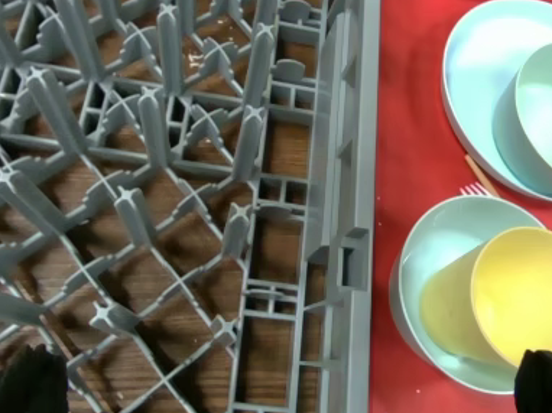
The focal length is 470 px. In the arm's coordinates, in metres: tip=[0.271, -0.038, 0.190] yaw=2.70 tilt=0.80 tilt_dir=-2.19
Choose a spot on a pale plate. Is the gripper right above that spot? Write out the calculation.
Pale plate: at (483, 57)
Where the gripper would land: (233, 371)
Gap right in the picture ≈ 0.195 m
Gap up in the picture ≈ 0.250 m
Picture right, in the arm's axes = (cos(yaw), sin(yaw)) = (cos(2.70), sin(2.70)) = (-0.904, 0.427)
Picture up, in the arm's axes = (-sin(yaw), cos(yaw)) = (-0.427, -0.904)
Move = gap right · picture right + gap up · picture up = 0.195 · (-0.904, 0.427) + 0.250 · (-0.427, -0.904) = (-0.283, -0.143) m
Goal = tip + move = (0.271, -0.038) + (-0.283, -0.143) = (-0.012, -0.181) m
Length of the move = √((-0.283)² + (-0.143)²) = 0.317 m
Lined up (within 0.02 m)? 0.317 ≥ 0.02, so no
